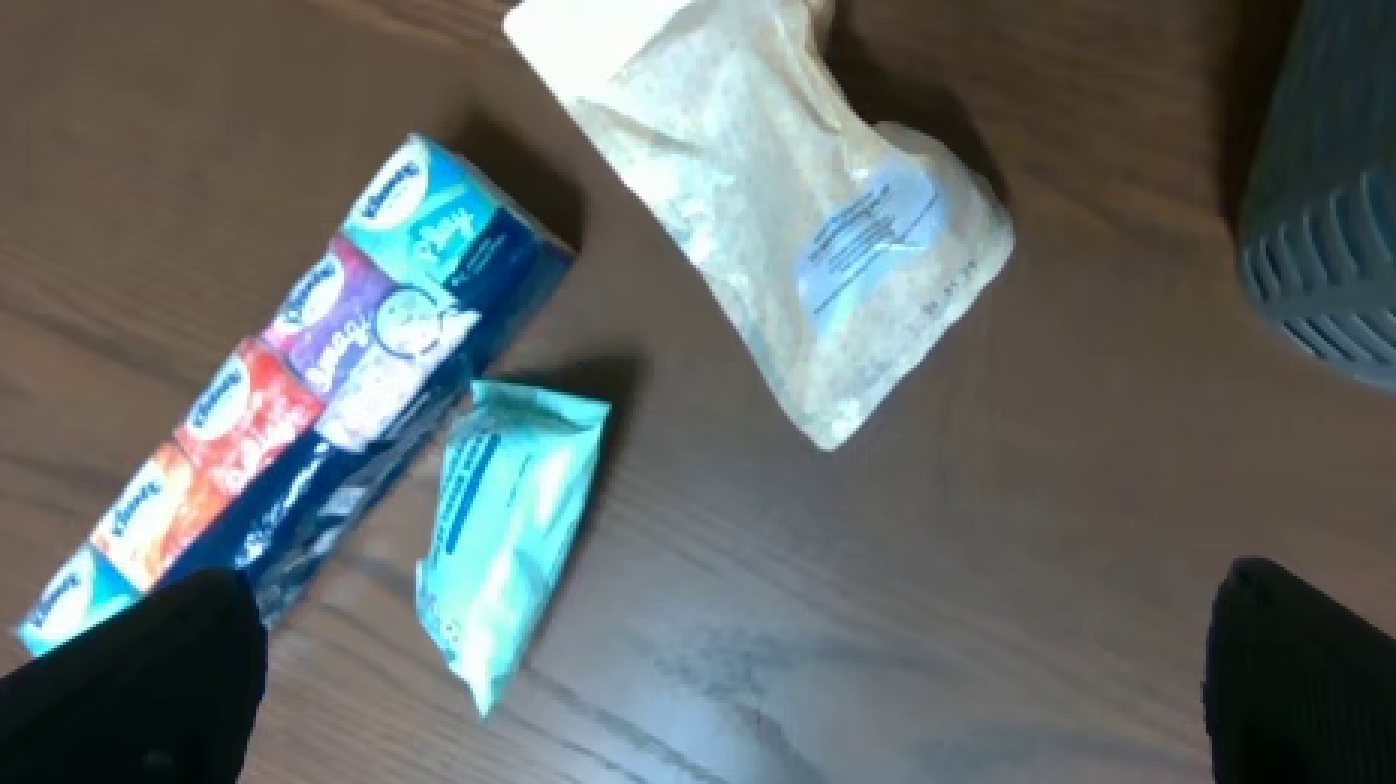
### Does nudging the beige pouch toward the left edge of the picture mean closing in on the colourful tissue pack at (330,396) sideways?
yes

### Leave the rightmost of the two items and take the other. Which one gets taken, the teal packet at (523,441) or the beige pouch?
the teal packet

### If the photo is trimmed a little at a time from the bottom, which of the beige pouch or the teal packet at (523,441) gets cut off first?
the teal packet

